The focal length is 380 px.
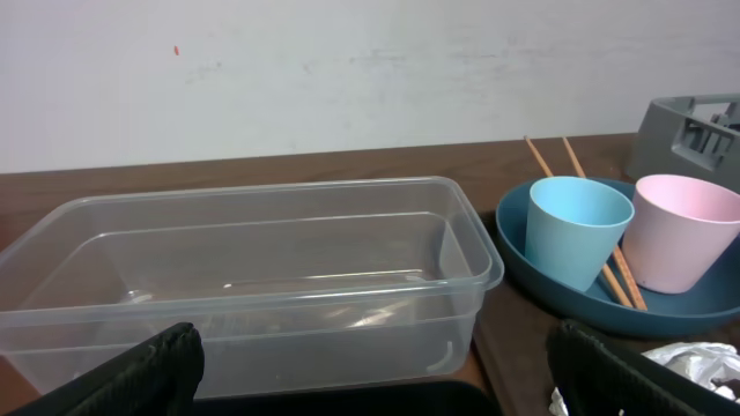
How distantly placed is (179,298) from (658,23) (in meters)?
0.742

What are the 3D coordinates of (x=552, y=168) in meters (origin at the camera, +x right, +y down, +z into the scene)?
(0.262, -0.060, 0.547)

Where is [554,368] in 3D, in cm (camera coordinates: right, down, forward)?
(4.3, 3.8, 8.9)

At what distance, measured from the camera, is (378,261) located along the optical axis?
1.153ft

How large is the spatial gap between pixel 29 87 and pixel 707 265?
2.646ft

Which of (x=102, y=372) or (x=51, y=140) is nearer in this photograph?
(x=102, y=372)

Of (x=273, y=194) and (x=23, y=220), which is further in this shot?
(x=23, y=220)

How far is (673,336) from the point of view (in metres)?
0.270

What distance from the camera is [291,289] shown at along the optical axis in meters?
0.343

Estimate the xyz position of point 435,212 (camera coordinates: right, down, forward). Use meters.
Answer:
(0.054, 0.003, 0.324)

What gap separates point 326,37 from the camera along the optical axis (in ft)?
1.724

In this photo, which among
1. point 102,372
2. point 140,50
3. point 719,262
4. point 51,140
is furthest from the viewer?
point 51,140

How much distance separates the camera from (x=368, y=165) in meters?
0.570

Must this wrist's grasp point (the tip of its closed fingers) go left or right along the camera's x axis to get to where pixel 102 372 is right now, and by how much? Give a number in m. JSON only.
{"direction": "left", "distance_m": 0.048}

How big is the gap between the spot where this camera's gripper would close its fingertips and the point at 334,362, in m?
0.167

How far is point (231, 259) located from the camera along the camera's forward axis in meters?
0.338

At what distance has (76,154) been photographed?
57.1 centimetres

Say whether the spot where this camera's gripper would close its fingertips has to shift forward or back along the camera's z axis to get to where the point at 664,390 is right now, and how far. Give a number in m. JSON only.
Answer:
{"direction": "back", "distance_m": 0.034}

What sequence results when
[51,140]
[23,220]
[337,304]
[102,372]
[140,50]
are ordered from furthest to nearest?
[51,140] > [140,50] > [23,220] > [337,304] > [102,372]

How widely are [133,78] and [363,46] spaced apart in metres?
0.329

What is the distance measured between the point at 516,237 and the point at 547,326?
0.093 metres

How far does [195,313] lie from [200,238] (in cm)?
13.7

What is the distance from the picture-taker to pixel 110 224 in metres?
0.308

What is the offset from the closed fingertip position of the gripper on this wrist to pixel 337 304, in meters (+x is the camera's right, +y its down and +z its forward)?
(-0.019, 0.020, 0.116)

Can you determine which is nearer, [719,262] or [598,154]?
[719,262]

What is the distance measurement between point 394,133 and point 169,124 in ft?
1.133

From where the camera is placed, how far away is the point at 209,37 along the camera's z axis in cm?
51.2
